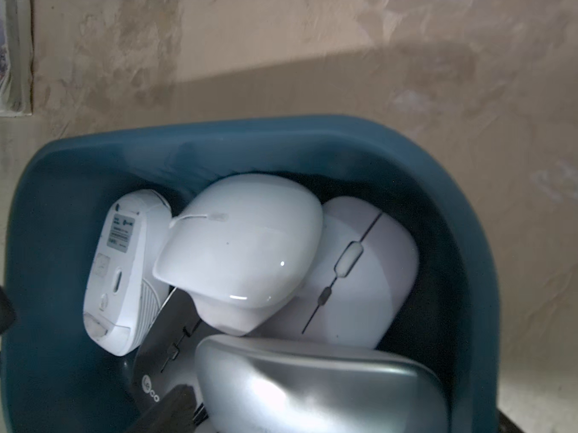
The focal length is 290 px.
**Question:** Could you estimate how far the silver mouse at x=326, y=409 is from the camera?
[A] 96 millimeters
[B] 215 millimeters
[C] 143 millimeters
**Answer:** A

